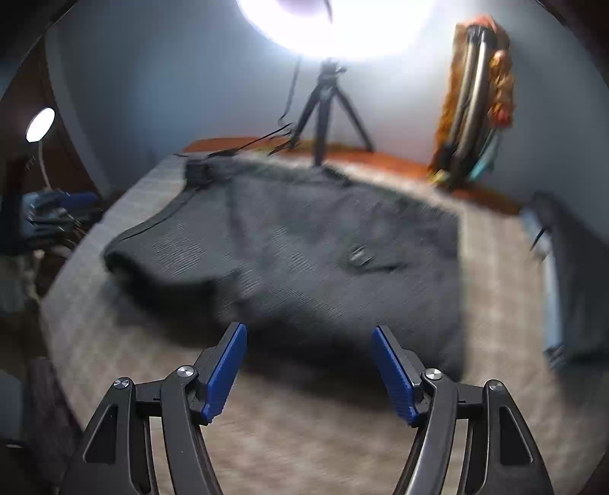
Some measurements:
depth check: the spot at 424,286 vs the spot at 482,200, which is farther -> The spot at 482,200.
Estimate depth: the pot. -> No pot in view, so I can't say.
For my depth test, please say which of the spot at 408,205 and the black tripod is the farther object. -> The black tripod.
